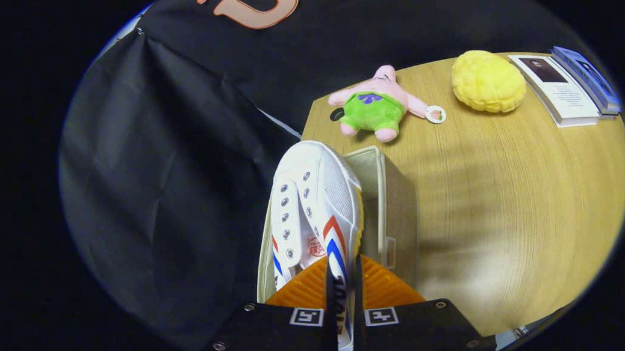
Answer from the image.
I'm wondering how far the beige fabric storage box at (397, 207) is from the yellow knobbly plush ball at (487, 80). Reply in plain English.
Looks like 0.326 m.
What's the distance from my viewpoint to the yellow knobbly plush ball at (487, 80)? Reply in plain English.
0.210 m from the camera.
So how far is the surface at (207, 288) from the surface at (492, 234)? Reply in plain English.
My estimate is 0.979 m.
